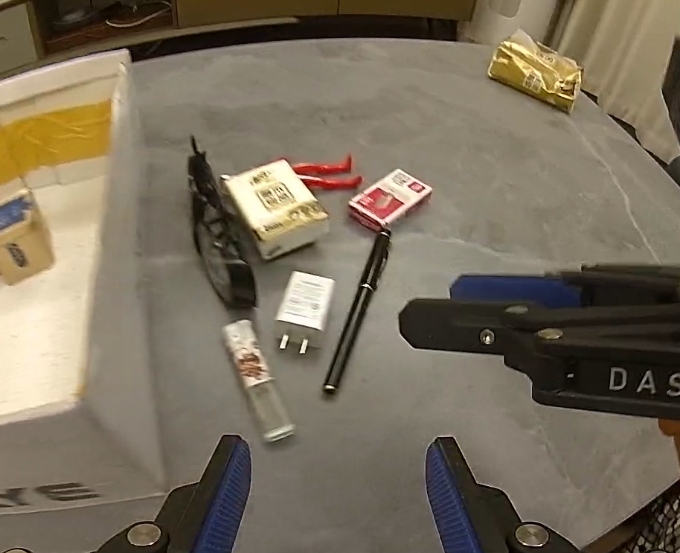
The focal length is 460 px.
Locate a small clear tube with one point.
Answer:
(258, 371)

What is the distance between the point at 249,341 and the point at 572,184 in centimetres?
39.4

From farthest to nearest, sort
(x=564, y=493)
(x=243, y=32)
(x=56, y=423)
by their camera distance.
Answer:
(x=243, y=32), (x=564, y=493), (x=56, y=423)

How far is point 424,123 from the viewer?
495mm

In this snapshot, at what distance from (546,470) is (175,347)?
0.840 ft

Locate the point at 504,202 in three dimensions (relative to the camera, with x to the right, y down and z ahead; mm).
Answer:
(158, -74, 419)

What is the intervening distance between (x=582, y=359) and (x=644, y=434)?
0.26m

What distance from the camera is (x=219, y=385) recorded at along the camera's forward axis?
0.890 ft

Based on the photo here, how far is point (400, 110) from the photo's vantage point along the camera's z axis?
1.668 feet

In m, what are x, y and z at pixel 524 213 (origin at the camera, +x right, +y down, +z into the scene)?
(0.176, -0.064, 0.414)

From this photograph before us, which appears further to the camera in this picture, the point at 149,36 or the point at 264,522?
the point at 149,36

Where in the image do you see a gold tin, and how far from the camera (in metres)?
(18, 240), 0.280 metres

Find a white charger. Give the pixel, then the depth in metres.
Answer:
(304, 312), 0.287 metres

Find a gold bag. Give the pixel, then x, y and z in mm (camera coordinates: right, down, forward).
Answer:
[536, 68], at (283, -309, 575)

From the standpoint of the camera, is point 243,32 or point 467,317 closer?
point 467,317

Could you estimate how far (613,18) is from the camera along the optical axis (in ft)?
4.79

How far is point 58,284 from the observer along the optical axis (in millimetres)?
306

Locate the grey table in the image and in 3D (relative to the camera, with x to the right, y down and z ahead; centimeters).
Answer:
(524, 181), at (19.2, -10.4, 44.9)

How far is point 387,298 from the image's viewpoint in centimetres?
32.8

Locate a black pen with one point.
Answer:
(358, 312)

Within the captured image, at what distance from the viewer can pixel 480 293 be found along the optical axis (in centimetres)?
19.8

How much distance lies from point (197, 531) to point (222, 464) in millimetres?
25

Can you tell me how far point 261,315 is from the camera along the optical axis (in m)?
0.31
